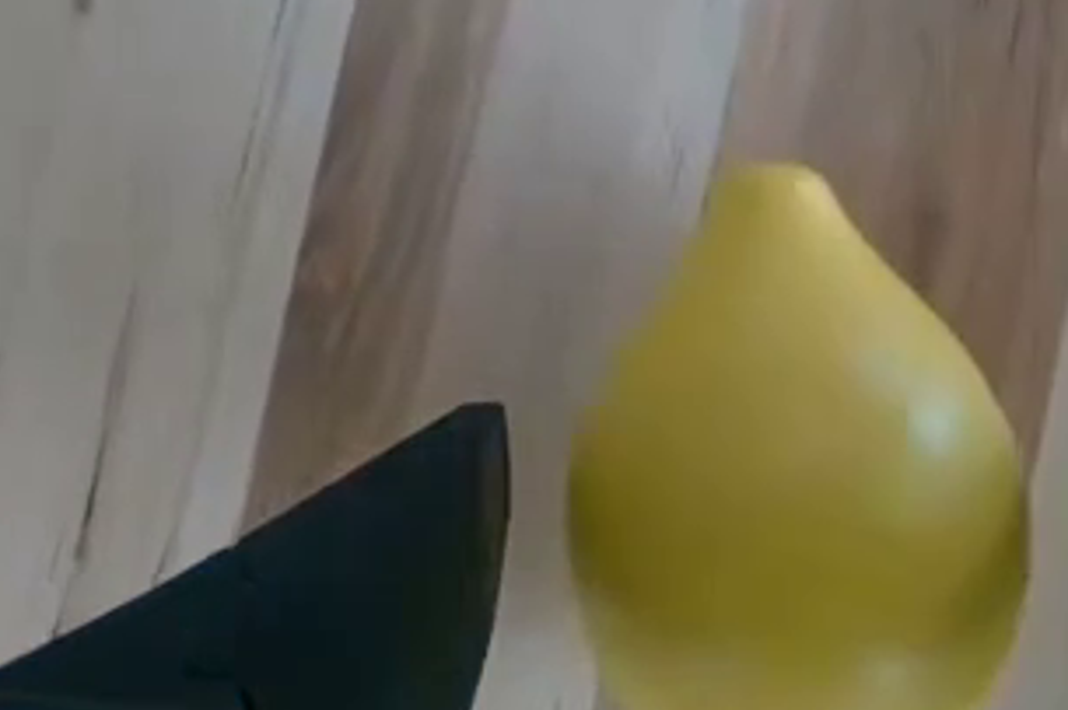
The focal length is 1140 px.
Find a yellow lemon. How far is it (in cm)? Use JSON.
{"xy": [796, 508], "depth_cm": 9.0}
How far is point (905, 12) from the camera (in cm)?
13.3
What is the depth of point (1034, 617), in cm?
13.2
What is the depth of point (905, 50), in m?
0.13
